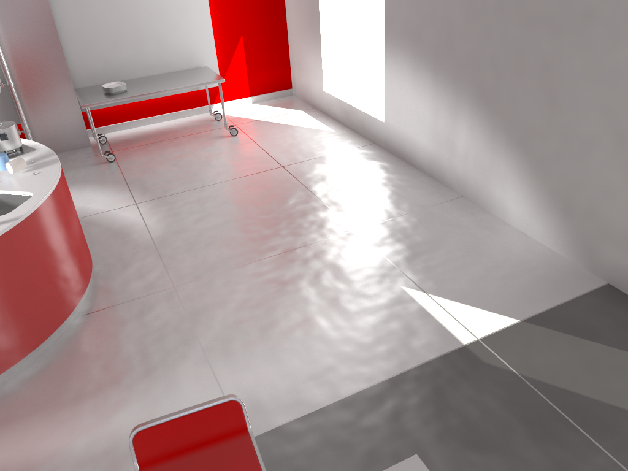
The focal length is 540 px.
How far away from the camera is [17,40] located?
5.67 meters

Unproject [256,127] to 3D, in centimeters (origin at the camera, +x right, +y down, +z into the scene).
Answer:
(-70, -133, 668)

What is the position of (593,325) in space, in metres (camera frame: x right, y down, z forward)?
(1.70, 0.55, 3.32)

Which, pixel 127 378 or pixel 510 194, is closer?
pixel 127 378

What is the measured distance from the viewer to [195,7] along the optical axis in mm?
6353

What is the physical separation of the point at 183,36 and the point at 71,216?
11.6ft

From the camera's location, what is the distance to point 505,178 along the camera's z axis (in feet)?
14.0

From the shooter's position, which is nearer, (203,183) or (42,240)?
(42,240)

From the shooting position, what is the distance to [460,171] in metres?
4.77

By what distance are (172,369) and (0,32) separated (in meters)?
4.40

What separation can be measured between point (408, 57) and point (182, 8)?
290 cm

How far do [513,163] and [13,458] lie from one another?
148 inches

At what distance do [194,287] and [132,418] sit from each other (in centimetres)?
117

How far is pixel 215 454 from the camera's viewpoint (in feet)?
6.02

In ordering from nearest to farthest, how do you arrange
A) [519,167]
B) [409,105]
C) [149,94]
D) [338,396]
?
[338,396] < [519,167] < [409,105] < [149,94]

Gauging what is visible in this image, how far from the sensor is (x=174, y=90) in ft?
19.4

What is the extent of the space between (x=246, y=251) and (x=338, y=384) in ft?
5.16

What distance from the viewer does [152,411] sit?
9.72ft

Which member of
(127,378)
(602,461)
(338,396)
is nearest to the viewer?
(602,461)

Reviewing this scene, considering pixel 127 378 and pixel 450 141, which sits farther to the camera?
pixel 450 141

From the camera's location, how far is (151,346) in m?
3.40

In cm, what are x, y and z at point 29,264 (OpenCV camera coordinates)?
(-167, 17, 319)

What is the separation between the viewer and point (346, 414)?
2864 mm
